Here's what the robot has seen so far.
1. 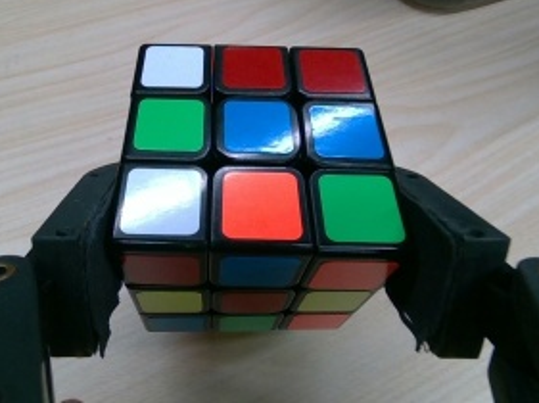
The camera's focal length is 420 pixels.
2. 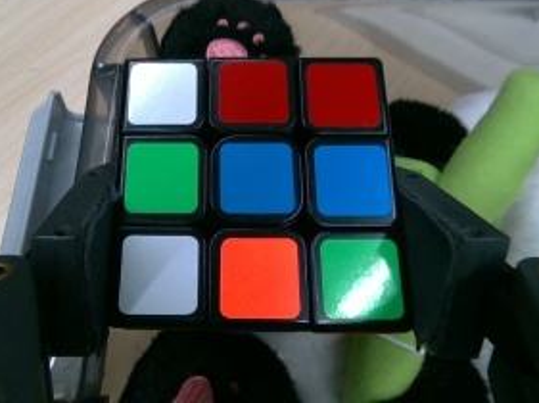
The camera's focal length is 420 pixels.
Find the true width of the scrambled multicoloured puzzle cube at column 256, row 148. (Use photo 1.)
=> 52 millimeters
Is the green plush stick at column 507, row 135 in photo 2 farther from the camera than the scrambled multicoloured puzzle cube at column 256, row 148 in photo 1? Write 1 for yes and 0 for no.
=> 1
